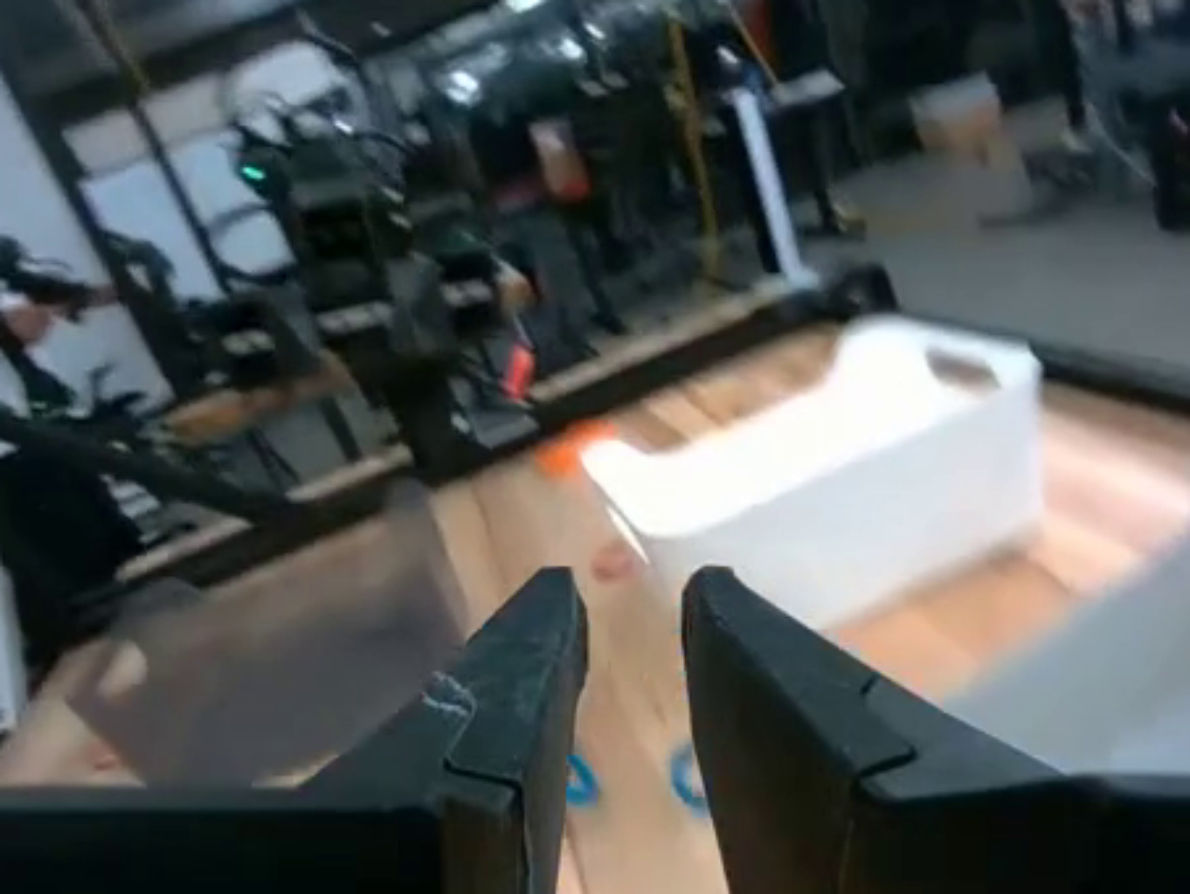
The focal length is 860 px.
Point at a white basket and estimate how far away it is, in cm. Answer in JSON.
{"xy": [861, 488], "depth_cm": 35.7}
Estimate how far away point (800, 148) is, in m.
4.53
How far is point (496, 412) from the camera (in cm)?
77.1
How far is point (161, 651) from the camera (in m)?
0.51
